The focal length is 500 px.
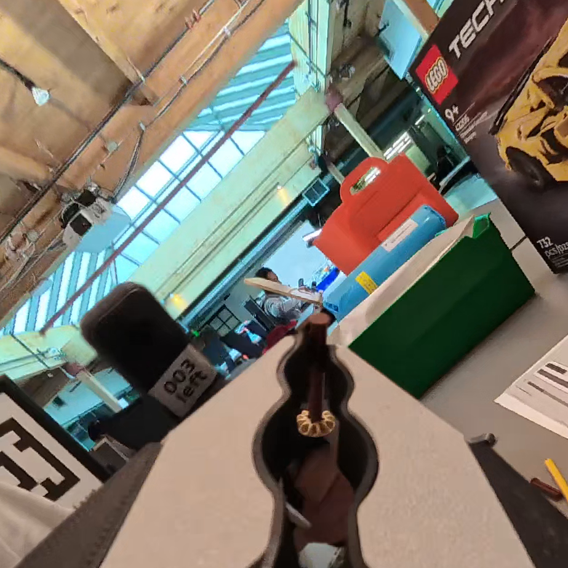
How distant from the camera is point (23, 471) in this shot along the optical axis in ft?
2.531

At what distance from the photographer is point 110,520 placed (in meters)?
0.074

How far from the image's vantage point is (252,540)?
0.069 metres

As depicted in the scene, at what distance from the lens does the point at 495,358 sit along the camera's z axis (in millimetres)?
470

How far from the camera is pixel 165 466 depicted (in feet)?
0.282

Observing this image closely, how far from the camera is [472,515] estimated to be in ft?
0.232

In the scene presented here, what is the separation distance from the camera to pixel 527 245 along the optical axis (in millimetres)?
733

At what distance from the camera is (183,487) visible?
0.081m
